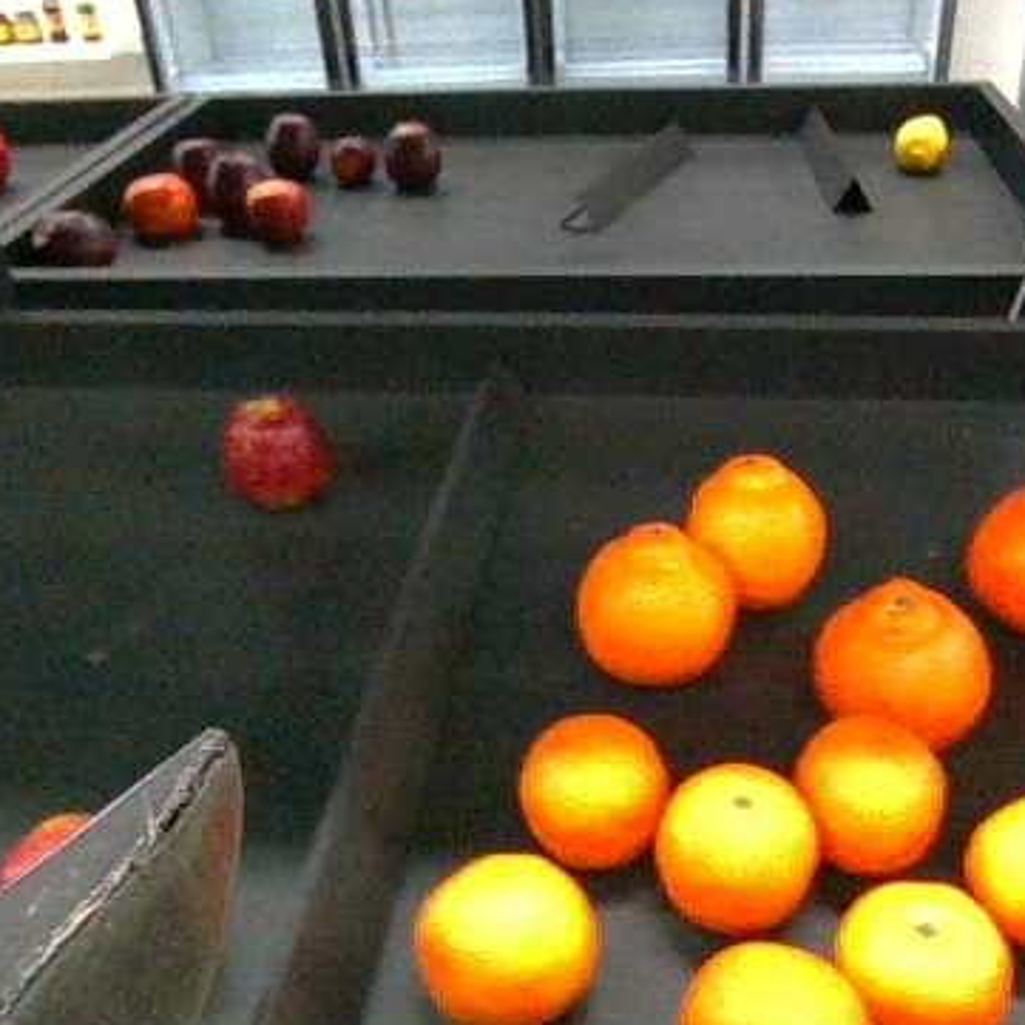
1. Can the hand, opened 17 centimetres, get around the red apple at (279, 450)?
yes
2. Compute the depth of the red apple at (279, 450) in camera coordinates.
839 millimetres
